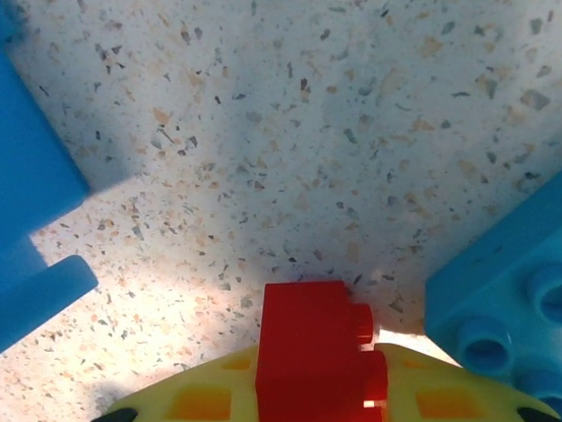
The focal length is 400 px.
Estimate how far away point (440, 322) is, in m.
0.076
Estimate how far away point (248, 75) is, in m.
0.086
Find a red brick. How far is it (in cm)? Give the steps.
Location: (309, 347)
Edge pixels: (257, 369), (385, 369)
Span in pixels = 385 - 257 = 128 px
Real span ≈ 2.4 cm
Depth = focal length · real span / span in pixels = 400 · 2.4 / 128 = 7.5 cm
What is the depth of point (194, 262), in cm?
10.9
